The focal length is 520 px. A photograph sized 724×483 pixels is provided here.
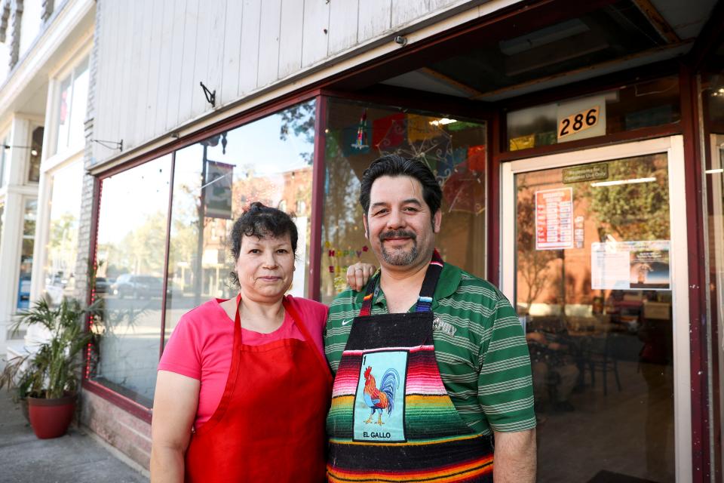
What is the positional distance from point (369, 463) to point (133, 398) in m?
4.25

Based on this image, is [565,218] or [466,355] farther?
[565,218]

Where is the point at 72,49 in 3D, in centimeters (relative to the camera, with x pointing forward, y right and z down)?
(814, -450, -299)

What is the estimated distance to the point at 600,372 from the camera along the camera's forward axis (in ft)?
16.0

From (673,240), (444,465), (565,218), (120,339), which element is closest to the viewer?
(444,465)

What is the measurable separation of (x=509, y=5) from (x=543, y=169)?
5.18 feet

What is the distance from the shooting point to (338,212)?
142 inches

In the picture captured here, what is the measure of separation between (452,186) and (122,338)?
4031mm

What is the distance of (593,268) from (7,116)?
12294mm

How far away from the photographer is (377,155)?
12.8 ft

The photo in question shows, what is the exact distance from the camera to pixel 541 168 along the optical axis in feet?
12.1

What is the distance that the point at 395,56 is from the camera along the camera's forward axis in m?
2.93

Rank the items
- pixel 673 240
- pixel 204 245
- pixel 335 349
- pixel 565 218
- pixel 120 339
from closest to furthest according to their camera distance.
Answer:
pixel 335 349 → pixel 673 240 → pixel 565 218 → pixel 204 245 → pixel 120 339

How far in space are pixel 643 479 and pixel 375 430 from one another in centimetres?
313

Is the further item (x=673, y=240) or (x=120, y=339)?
(x=120, y=339)

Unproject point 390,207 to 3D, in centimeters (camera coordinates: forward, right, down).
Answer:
(194, 10, -13)

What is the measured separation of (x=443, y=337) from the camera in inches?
67.8

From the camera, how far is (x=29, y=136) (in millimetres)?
10633

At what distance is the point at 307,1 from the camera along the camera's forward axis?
3.40 metres

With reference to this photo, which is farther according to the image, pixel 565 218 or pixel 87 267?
pixel 87 267

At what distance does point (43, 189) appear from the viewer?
9125mm

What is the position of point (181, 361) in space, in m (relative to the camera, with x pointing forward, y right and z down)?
(1.78, -0.61, 0.41)

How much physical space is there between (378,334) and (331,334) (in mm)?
270
